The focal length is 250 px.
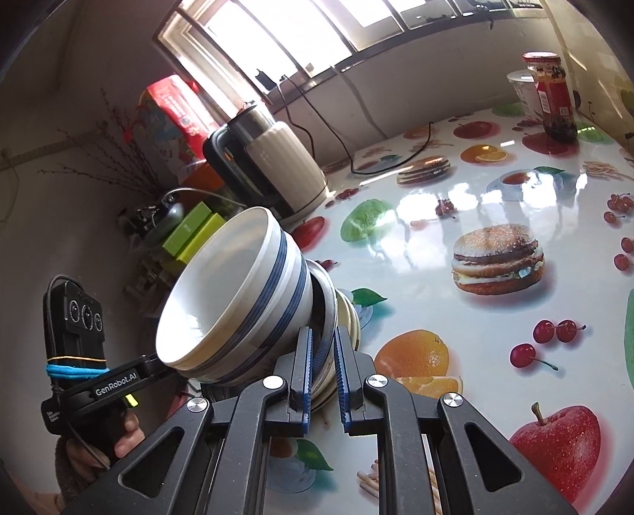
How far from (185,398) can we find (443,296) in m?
0.40

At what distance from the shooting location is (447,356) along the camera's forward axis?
15.6 centimetres

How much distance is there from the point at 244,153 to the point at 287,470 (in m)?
0.46

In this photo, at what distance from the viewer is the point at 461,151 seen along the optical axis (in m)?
0.32

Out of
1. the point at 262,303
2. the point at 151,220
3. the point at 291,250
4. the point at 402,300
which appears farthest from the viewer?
the point at 151,220

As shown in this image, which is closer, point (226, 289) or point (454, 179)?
point (226, 289)

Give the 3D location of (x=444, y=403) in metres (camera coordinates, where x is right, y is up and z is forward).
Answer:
(0.041, -0.046, 0.060)

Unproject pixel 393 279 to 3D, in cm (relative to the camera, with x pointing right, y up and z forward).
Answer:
(7.9, -2.2, 24.3)

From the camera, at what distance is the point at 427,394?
145mm

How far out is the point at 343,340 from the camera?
0.347 ft

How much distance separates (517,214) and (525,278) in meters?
0.08

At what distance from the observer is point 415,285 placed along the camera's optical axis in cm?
22.0

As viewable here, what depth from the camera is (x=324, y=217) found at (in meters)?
0.42

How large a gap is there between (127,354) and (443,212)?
118.9 centimetres

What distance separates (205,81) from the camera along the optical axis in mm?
586

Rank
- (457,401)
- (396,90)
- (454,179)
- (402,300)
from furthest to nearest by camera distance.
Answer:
(396,90), (454,179), (402,300), (457,401)

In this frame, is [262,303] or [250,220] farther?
[250,220]

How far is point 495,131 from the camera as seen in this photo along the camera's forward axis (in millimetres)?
303

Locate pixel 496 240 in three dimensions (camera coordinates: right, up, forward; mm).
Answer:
(174, 19, 192)

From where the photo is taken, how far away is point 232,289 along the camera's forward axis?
17.6 centimetres

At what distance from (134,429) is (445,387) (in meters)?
0.26

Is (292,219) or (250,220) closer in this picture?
(250,220)

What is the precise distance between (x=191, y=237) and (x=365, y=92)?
1.785 ft
